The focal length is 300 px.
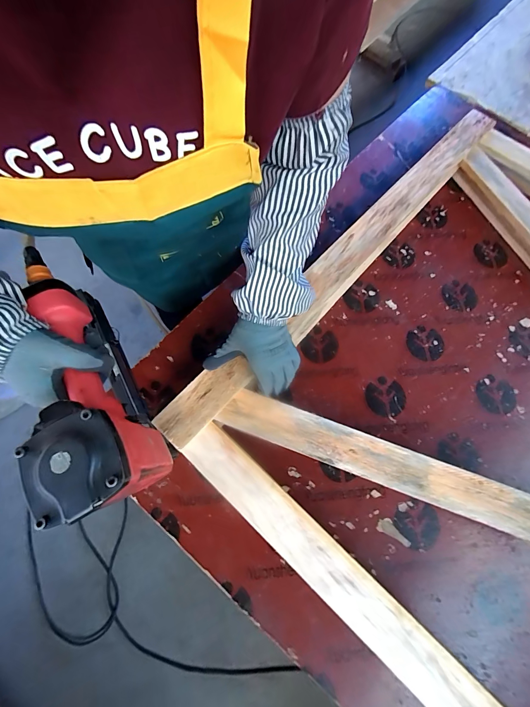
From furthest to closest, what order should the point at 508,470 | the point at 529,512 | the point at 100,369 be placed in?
the point at 508,470 → the point at 529,512 → the point at 100,369

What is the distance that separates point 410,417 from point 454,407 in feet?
0.27

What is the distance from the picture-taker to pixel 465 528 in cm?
45.1

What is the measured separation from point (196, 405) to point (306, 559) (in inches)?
10.08

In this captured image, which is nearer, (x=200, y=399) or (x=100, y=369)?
(x=100, y=369)

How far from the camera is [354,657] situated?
1.309ft

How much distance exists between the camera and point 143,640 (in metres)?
0.94

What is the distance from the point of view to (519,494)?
0.43m

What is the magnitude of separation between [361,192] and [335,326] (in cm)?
34.1

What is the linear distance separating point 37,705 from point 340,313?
144.6 cm

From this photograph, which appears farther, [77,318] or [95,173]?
[77,318]

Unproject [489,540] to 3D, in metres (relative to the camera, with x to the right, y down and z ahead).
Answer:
(0.337, 0.280, 0.448)

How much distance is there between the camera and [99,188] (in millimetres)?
210

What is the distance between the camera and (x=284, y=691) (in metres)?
0.93

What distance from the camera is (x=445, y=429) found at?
501 millimetres

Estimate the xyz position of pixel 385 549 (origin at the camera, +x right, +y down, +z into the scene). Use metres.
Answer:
(0.179, 0.291, 0.443)

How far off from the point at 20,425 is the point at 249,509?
45.64 inches

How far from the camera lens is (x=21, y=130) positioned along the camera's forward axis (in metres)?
0.17

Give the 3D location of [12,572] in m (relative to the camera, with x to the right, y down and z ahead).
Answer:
(-0.852, 0.736, 1.007)

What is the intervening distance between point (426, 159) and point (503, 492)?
0.65m

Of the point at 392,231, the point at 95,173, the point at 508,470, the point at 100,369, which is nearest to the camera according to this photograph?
the point at 95,173

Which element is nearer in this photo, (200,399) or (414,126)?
(200,399)

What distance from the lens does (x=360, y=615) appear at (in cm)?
38.1
